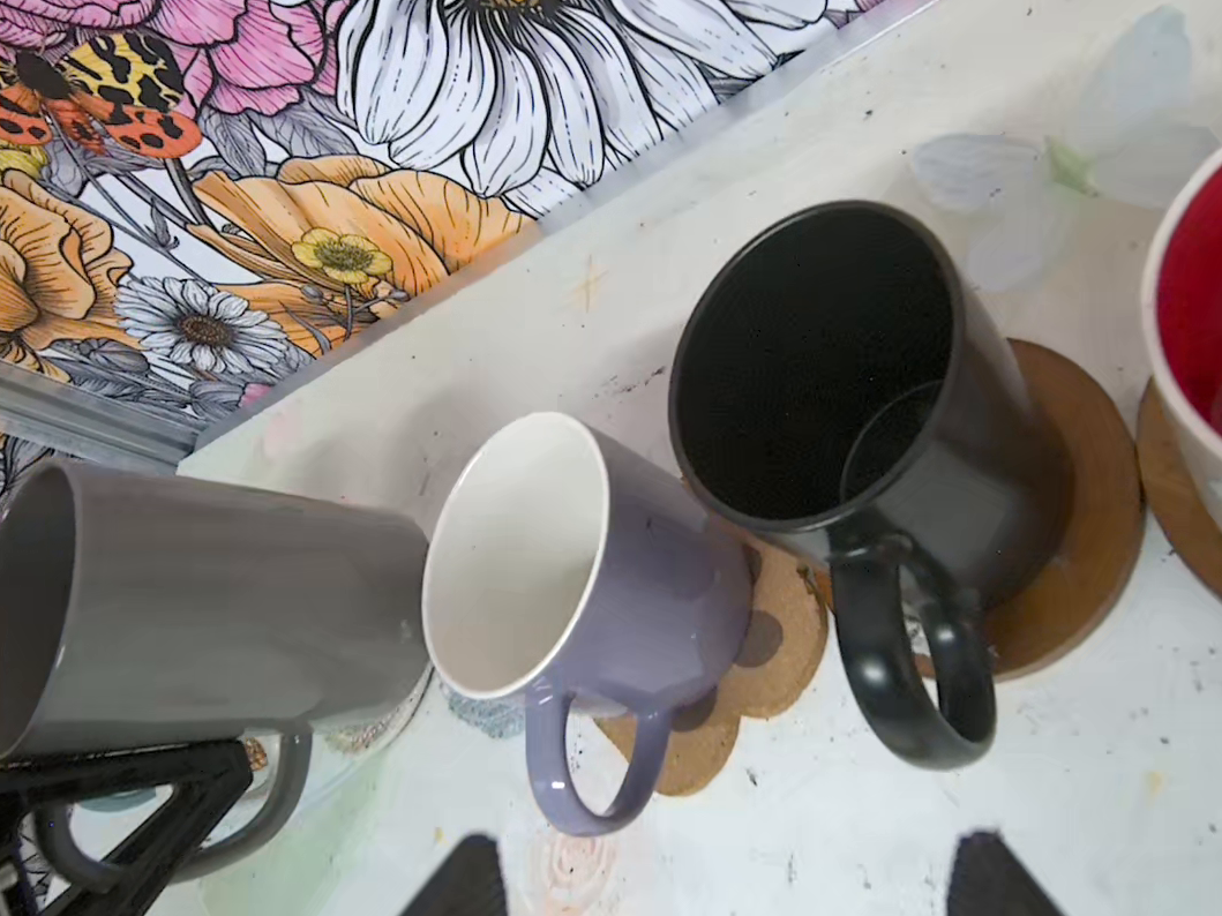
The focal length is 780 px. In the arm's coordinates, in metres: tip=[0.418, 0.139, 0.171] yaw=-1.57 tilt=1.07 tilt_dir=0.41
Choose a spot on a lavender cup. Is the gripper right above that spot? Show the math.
Lavender cup: at (589, 592)
Spot straight below the gripper: (1064, 864)
Offset right in the picture ≈ -0.095 m
Offset up in the picture ≈ 0.065 m
Picture right, in the arm's axes = (cos(yaw), sin(yaw)) = (cos(-1.57), sin(-1.57)) = (0.001, -1.000)
Picture up, in the arm's axes = (-sin(yaw), cos(yaw)) = (1.000, 0.001)
Move = offset right × picture right + offset up × picture up = -0.095 × (0.001, -1.000) + 0.065 × (1.000, 0.001) = (0.065, 0.095) m
Target = tip + move = (0.418, 0.139) + (0.065, 0.095) = (0.483, 0.234) m
Distance to move = √(0.065² + 0.095²) = 0.115 m
Lined up (within 0.02 m)? 0.115 ≥ 0.02, so no
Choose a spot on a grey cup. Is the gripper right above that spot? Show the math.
Grey cup: at (181, 612)
Spot straight below the gripper: (1064, 864)
Offset right in the picture ≈ -0.196 m
Offset up in the picture ≈ 0.062 m
Picture right, in the arm's axes = (cos(yaw), sin(yaw)) = (cos(-1.57), sin(-1.57)) = (0.001, -1.000)
Picture up, in the arm's axes = (-sin(yaw), cos(yaw)) = (1.000, 0.001)
Move = offset right × picture right + offset up × picture up = -0.196 × (0.001, -1.000) + 0.062 × (1.000, 0.001) = (0.062, 0.196) m
Target = tip + move = (0.418, 0.139) + (0.062, 0.196) = (0.480, 0.335) m
Distance to move = √(0.062² + 0.196²) = 0.206 m
Lined up (within 0.02 m)? 0.206 ≥ 0.02, so no
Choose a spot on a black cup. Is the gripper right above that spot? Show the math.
Black cup: at (866, 438)
Spot straight below the gripper: (1064, 864)
Offset right in the picture ≈ -0.038 m
Offset up in the picture ≈ 0.123 m
Picture right, in the arm's axes = (cos(yaw), sin(yaw)) = (cos(-1.57), sin(-1.57)) = (0.001, -1.000)
Picture up, in the arm's axes = (-sin(yaw), cos(yaw)) = (1.000, 0.001)
Move = offset right × picture right + offset up × picture up = -0.038 × (0.001, -1.000) + 0.123 × (1.000, 0.001) = (0.123, 0.038) m
Target = tip + move = (0.418, 0.139) + (0.123, 0.038) = (0.541, 0.177) m
Distance to move = √(0.123² + 0.038²) = 0.129 m
Lined up (within 0.02 m)? 0.129 ≥ 0.02, so no
